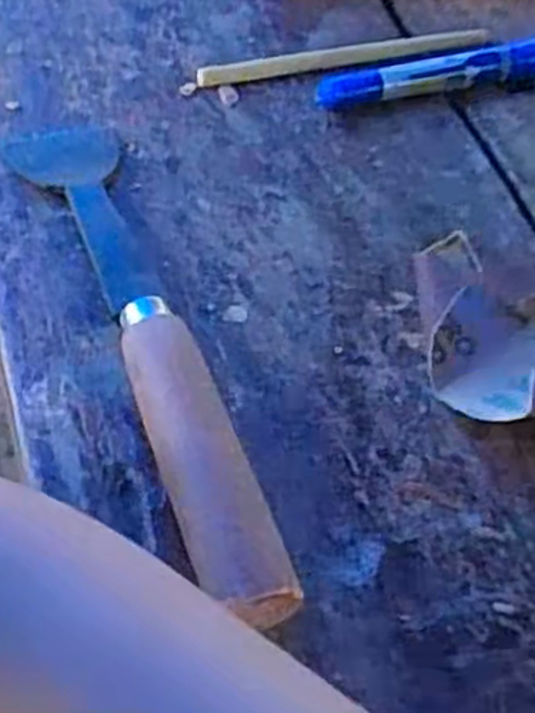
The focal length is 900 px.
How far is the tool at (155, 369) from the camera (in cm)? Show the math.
Edge pixels: (48, 130), (278, 624)
Physical size across the view ≈ 22.4 cm
Size in the image = √((278 − 48)² + (624 − 130)²) = 545 px
Distance = focal length × physical size / size in the image = 900 × 22.4 / 545 = 37.0 cm
